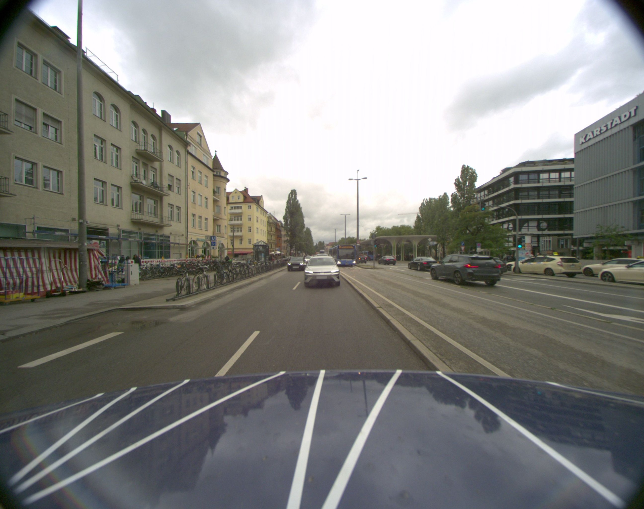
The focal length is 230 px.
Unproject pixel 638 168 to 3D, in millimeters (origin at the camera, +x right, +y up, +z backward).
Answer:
(38711, 10819, -27803)

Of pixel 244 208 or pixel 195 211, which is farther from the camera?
pixel 244 208

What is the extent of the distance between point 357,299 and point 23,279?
1199 centimetres

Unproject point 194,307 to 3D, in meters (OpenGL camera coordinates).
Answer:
(-4.31, -1.70, -7.56)

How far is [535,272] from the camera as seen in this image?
18.3m

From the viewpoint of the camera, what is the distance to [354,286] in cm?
1123

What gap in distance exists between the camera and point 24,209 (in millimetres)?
15385

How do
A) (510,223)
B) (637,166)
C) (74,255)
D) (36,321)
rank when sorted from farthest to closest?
(510,223) > (637,166) > (74,255) > (36,321)

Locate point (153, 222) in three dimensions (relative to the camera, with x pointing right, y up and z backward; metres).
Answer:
(-19.25, 3.93, -25.65)

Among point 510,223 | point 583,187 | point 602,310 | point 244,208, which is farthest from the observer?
point 244,208

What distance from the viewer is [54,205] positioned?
17.1 m

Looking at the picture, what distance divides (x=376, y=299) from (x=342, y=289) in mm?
3031

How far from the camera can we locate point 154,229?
1072 inches

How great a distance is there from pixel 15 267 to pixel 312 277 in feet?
34.7

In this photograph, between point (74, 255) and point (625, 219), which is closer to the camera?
point (74, 255)

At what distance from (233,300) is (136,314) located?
2955 mm

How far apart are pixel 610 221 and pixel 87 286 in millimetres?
53378

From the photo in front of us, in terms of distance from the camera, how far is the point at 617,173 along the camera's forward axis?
29.3 metres

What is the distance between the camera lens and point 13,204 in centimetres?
1481

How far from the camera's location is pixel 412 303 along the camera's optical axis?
733cm

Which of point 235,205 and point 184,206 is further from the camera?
point 235,205

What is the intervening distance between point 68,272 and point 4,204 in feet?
37.3

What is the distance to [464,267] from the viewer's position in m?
11.3
